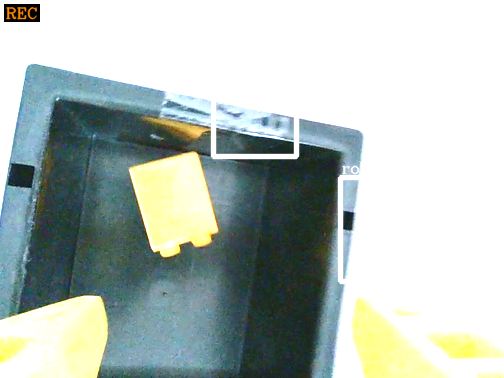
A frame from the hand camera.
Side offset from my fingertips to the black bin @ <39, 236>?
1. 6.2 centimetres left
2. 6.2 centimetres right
1
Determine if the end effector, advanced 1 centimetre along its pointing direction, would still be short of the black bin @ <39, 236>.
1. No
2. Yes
2
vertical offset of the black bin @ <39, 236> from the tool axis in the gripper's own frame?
0.8 centimetres up.
